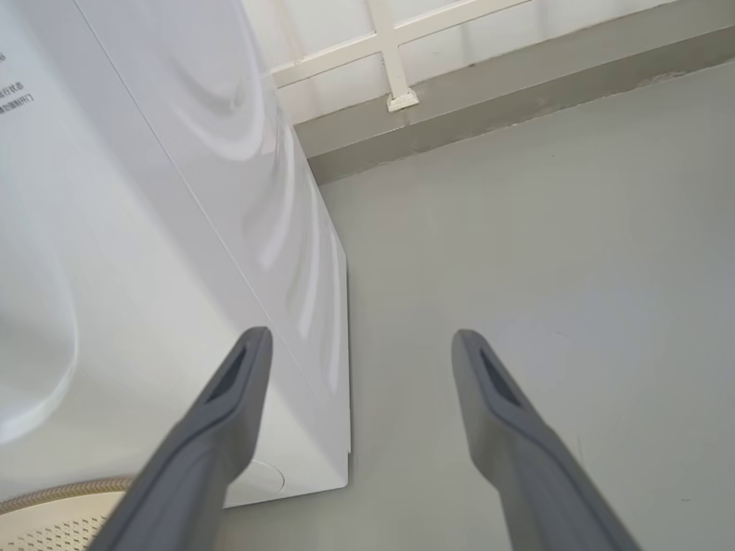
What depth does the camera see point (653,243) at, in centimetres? Around 59.1 cm.
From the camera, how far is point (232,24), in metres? Around 0.464 m.
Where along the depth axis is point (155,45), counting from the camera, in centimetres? Around 29.5 cm.
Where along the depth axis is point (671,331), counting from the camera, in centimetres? Around 49.3 cm.
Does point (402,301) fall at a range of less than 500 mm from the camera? No.
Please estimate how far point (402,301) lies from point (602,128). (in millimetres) Around 508 mm.
